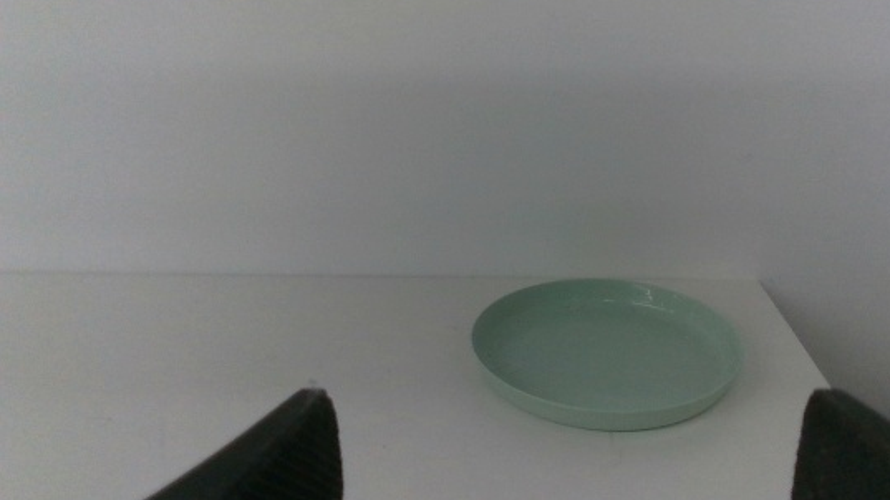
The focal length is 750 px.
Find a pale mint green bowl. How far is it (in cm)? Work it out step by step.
Position in the image: (607, 353)
Endpoints: (474, 355), (741, 355)
Apparent span = 741 − 474 = 267 px
Actual span ≈ 18.8 cm
Depth = focal length × actual span ÷ apparent span = 750 × 18.8 ÷ 267 = 52.8 cm
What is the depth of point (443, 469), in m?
0.423
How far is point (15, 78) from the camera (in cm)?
59.1
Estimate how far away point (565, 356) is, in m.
0.541
